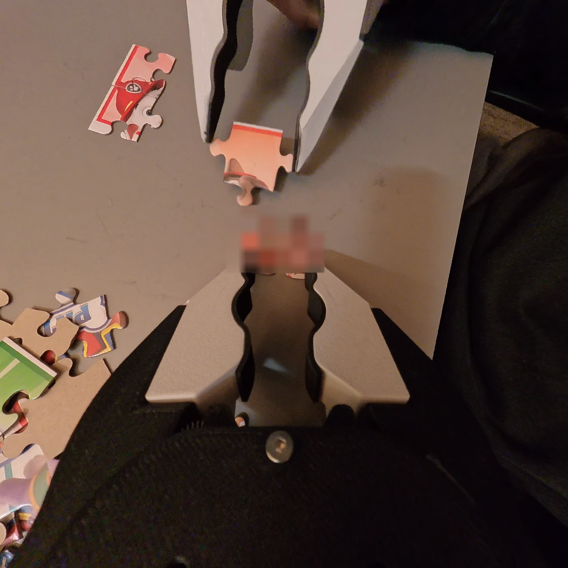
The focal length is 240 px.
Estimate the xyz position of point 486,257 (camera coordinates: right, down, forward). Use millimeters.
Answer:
(152, -20, 179)

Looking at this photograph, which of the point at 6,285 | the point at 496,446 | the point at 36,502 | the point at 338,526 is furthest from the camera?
the point at 496,446

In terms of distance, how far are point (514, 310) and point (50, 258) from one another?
304 mm

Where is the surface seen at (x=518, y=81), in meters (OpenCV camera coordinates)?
(0.249, -0.215, 0.253)

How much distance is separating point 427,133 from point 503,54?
13.6 centimetres

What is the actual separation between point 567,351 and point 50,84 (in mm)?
392

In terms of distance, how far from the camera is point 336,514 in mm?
41

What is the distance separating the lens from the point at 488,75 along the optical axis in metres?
0.204

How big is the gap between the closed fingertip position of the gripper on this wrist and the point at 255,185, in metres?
0.053

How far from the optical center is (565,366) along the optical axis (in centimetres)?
15.4

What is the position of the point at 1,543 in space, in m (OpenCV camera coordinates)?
(-0.128, 0.117, 0.108)

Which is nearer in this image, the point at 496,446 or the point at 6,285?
the point at 6,285

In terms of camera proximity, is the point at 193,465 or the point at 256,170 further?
the point at 256,170

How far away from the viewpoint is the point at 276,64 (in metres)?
0.188

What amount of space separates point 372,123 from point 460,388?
0.694ft

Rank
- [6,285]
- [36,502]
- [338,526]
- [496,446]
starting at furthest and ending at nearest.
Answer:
[496,446], [6,285], [36,502], [338,526]

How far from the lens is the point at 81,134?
0.162m

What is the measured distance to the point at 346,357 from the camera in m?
0.074

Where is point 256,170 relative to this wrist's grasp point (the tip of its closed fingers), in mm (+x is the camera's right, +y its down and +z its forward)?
(-17, -57, -2)

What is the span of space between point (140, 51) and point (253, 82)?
87 mm

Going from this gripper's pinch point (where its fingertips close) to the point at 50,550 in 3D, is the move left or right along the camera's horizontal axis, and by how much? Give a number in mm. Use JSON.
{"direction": "left", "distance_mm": 39}

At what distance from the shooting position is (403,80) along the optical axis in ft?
0.641

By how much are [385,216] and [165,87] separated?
0.186 metres

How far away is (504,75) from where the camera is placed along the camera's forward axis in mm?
248

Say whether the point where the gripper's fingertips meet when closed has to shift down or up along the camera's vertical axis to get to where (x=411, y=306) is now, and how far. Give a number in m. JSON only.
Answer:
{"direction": "down", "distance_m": 0.029}

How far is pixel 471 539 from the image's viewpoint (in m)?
0.039

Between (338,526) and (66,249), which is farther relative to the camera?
(66,249)
